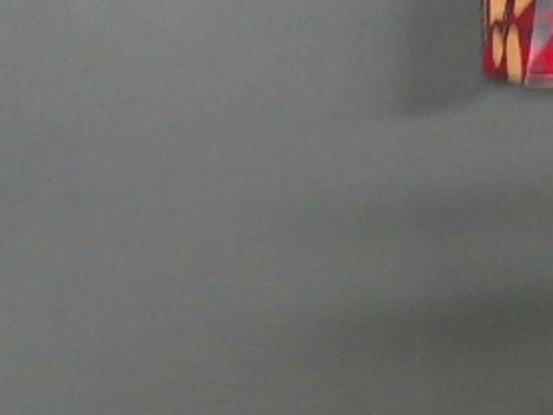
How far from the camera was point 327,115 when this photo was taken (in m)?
0.559

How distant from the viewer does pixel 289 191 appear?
572 millimetres

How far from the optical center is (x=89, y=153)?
0.573 m

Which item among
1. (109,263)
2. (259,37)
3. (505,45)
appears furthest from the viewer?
(109,263)

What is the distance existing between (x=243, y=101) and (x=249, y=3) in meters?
0.066

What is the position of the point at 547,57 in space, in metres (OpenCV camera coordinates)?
(0.153, -0.084, 0.443)

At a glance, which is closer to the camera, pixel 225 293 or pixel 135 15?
pixel 135 15

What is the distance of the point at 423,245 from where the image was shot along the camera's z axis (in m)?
0.576

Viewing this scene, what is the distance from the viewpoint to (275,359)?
0.601m

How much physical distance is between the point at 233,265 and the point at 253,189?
2.38 inches

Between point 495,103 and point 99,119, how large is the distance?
282 millimetres

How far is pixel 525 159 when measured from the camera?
55.9 cm

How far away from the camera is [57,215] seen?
0.584m

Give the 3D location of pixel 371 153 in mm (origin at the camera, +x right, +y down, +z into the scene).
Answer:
(69, -38, 563)

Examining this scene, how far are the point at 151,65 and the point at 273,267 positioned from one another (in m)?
0.170

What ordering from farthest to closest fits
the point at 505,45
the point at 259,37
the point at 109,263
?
the point at 109,263 > the point at 259,37 > the point at 505,45

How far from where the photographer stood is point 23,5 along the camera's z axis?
55.3 centimetres

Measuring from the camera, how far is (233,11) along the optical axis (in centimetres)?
54.7

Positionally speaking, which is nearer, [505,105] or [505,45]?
[505,45]

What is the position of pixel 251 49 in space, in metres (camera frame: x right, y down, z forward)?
(-0.017, -0.109, 0.552)

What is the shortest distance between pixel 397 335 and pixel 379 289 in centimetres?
4.0

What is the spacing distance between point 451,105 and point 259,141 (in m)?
0.138

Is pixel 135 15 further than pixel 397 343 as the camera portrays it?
No
